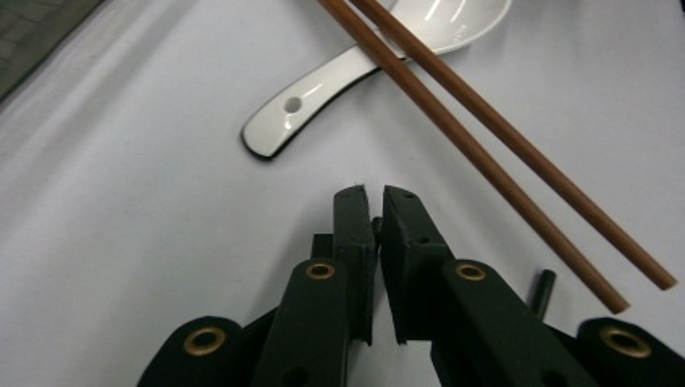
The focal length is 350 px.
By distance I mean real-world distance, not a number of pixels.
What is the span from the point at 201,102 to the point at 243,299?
74 millimetres

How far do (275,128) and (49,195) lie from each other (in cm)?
7.2

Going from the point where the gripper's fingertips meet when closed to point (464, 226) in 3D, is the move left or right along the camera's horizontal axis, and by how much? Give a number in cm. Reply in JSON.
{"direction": "right", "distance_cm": 3.3}

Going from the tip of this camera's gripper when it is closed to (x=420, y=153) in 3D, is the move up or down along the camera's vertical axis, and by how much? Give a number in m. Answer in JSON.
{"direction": "up", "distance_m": 0.022}

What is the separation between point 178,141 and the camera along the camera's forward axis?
0.12m

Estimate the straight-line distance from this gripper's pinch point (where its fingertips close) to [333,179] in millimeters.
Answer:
20

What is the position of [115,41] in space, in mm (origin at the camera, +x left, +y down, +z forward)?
(89, -60, 136)

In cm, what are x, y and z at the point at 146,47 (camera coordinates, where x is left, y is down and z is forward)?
(7.7, -5.7, 13.6)

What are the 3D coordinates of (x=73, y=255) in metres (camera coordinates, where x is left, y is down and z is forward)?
(0.078, 0.018, 0.101)

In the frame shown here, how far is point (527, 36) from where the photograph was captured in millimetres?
170

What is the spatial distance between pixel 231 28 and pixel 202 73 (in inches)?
1.07

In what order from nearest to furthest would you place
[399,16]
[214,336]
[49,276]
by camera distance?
[214,336] → [49,276] → [399,16]

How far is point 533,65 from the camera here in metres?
0.16

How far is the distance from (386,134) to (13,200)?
4.80 inches

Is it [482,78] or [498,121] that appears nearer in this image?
[498,121]

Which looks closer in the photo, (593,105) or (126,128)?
(126,128)

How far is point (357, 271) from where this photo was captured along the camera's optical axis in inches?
2.93

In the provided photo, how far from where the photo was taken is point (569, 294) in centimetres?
11.5

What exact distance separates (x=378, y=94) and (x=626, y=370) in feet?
0.38

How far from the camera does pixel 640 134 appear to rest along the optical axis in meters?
0.15

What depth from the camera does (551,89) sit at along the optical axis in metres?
0.16

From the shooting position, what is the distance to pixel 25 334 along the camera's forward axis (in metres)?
0.09

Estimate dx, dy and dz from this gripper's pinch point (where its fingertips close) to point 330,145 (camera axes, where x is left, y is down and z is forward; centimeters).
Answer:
(1.4, -2.5, 1.5)

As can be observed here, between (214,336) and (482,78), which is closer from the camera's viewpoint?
(214,336)

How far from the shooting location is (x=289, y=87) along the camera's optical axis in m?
0.12

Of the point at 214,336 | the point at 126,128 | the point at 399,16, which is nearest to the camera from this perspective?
the point at 214,336
